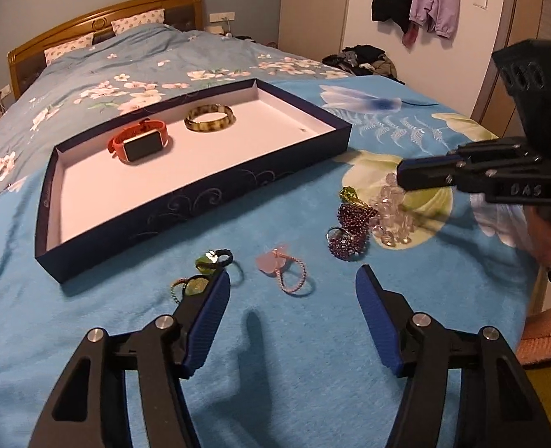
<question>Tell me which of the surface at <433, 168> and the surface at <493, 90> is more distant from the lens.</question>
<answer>surface at <493, 90></answer>
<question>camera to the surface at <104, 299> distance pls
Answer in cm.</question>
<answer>13.4</answer>
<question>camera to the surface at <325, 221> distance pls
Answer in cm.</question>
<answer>18.7</answer>
